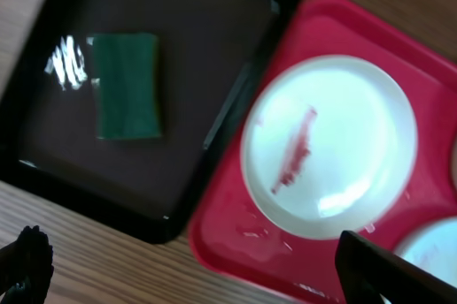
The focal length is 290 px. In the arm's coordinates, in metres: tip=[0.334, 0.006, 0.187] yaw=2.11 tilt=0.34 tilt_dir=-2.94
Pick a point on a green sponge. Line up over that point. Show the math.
Green sponge: pixel (125, 52)
Going straight down, the gripper lands at: (170, 152)
Offset right in the image ≈ -0.038 m
Offset up in the image ≈ 0.092 m
Image right, in the arm's axes = (cos(yaw), sin(yaw)) = (cos(2.11), sin(2.11)) = (-0.513, 0.858)
Image up, in the arm's axes = (-sin(yaw), cos(yaw)) = (-0.858, -0.513)
Move = offset right * image right + offset up * image up = -0.038 * (-0.513, 0.858) + 0.092 * (-0.858, -0.513) = (-0.059, -0.080) m
Goal = tip + move = (0.334, 0.006) + (-0.059, -0.080) = (0.275, -0.074) m
Distance to move = sqrt((-0.059)^2 + (-0.080)^2) = 0.099 m
Already lined up (within 0.02 m)? 0.099 >= 0.02, so no
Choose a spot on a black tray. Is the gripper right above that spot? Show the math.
Black tray: pixel (131, 183)
Going straight down, the gripper lands at: (170, 152)
Offset right in the image ≈ -0.039 m
Offset up in the image ≈ -0.032 m
Image right, in the arm's axes = (cos(yaw), sin(yaw)) = (cos(2.11), sin(2.11)) = (-0.513, 0.858)
Image up, in the arm's axes = (-sin(yaw), cos(yaw)) = (-0.858, -0.513)
Move = offset right * image right + offset up * image up = -0.039 * (-0.513, 0.858) + (-0.032) * (-0.858, -0.513) = (0.047, -0.017) m
Goal = tip + move = (0.334, 0.006) + (0.047, -0.017) = (0.381, -0.011) m
Distance to move = sqrt(0.047^2 + (-0.017)^2) = 0.050 m
Lined up (within 0.02 m)? 0.050 >= 0.02, so no
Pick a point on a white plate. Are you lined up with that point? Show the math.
White plate: pixel (331, 110)
Going straight down, the gripper lands at: (170, 152)
Offset right in the image ≈ 0.168 m
Offset up in the image ≈ 0.044 m
Image right, in the arm's axes = (cos(yaw), sin(yaw)) = (cos(2.11), sin(2.11)) = (-0.513, 0.858)
Image up, in the arm's axes = (-sin(yaw), cos(yaw)) = (-0.858, -0.513)
Move = offset right * image right + offset up * image up = 0.168 * (-0.513, 0.858) + 0.044 * (-0.858, -0.513) = (-0.124, 0.122) m
Goal = tip + move = (0.334, 0.006) + (-0.124, 0.122) = (0.210, 0.128) m
Distance to move = sqrt((-0.124)^2 + 0.122^2) = 0.174 m
Lined up (within 0.02 m)? 0.174 >= 0.02, so no
